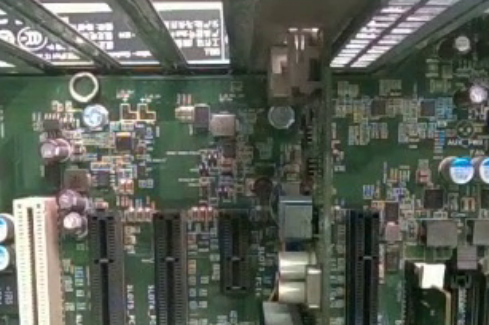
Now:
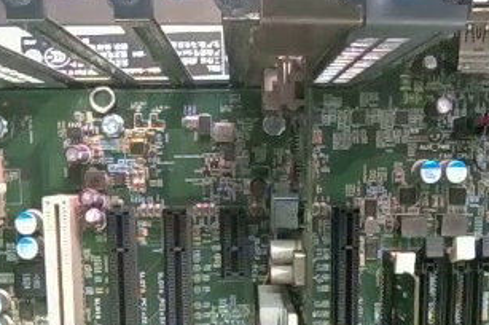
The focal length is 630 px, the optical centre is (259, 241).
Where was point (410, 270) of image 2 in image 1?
[438, 283]
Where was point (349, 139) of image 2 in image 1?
[367, 133]
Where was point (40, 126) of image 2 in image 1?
[13, 118]
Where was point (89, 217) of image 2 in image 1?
[69, 222]
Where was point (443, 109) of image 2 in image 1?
[476, 98]
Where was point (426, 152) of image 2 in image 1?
[455, 148]
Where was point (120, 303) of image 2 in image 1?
[104, 320]
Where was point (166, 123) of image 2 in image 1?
[157, 115]
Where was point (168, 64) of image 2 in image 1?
[158, 45]
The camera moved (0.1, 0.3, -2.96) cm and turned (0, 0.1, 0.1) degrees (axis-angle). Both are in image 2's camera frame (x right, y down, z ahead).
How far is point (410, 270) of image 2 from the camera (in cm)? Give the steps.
Same point in image 1: (438, 283)
Lens distortion: small
Corrected for the turn = (438, 283) rotated by (0, -0.1, -0.1) degrees = (437, 283)
Parallax in x = 437 − 410 = 27 px
Pixels from centre = 437 − 259 = 178 px
Depth = (focal length × move right − pixels from centre × move ahead) ÷ parallax = (630 × 0.1 − 178 × (-2.96)) ÷ 27 = (63 − (-526.88)) ÷ 27 = 589.88 ÷ 27 = 21.8 cm
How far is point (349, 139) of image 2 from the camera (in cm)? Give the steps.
Same point in image 1: (367, 133)
Lens distortion: small
Corrected for the turn = (367, 133) rotated by (0, -0.1, -0.1) degrees = (366, 133)
Parallax in x = 366 − 349 = 17 px
Pixels from centre = 366 − 259 = 107 px
Depth = (focal length × move right − pixels from centre × move ahead) ÷ parallax = (630 × 0.1 − 107 × (-2.96)) ÷ 17 = (63 − (-316.72)) ÷ 17 = 379.72 ÷ 17 = 22.3 cm
